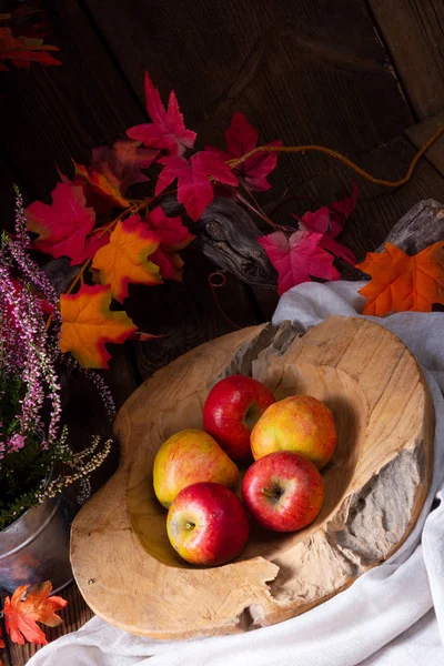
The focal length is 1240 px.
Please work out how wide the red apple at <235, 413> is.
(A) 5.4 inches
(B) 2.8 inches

(B)

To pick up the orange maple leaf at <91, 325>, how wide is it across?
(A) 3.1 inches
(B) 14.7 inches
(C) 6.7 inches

(A)

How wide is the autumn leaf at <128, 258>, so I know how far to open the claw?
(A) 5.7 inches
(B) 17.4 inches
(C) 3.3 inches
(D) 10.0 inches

(C)

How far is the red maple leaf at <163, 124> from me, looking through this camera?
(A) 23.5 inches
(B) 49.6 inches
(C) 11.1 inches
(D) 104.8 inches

(B)

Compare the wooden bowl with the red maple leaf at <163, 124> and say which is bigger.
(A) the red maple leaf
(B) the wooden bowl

(B)

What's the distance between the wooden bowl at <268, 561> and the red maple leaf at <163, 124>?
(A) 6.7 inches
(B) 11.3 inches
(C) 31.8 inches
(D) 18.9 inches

(D)

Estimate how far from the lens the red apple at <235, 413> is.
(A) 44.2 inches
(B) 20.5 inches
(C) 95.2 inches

(A)

